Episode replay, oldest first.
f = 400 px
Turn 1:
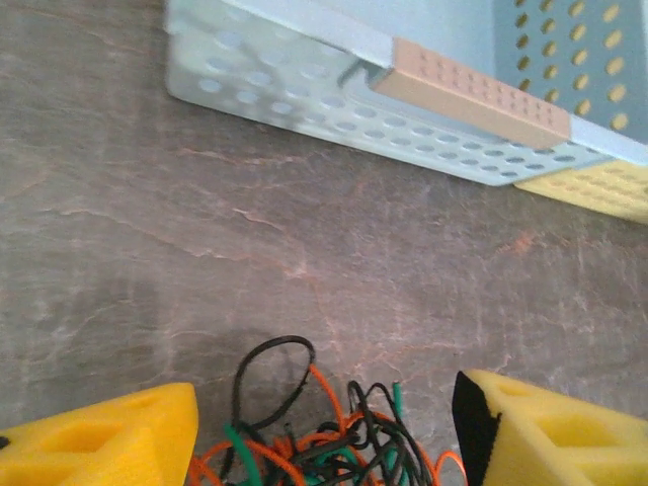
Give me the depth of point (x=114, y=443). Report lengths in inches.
2.5

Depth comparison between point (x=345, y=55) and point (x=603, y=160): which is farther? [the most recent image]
point (x=603, y=160)

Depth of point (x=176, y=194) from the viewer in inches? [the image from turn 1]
6.4

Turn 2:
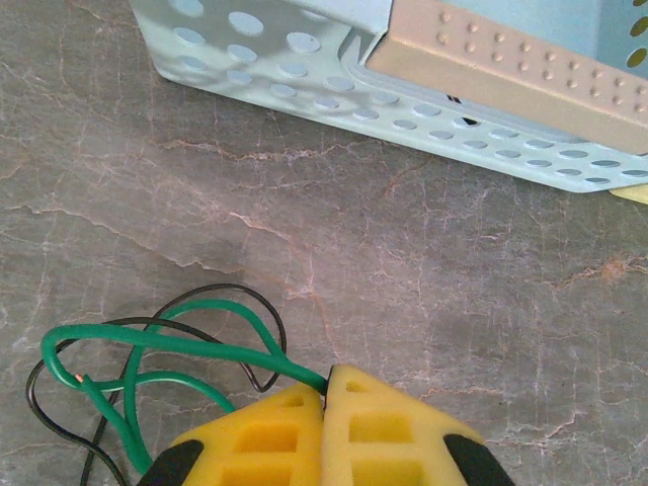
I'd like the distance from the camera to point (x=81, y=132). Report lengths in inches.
5.3

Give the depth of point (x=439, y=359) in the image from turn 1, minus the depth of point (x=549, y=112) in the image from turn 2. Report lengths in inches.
4.7

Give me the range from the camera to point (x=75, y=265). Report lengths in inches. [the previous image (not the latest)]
5.6

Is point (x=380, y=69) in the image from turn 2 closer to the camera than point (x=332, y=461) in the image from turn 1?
Yes

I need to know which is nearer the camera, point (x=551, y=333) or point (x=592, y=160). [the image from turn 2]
point (x=592, y=160)

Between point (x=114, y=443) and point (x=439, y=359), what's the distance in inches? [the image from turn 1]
7.0

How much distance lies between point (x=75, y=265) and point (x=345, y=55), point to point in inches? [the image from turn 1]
4.6

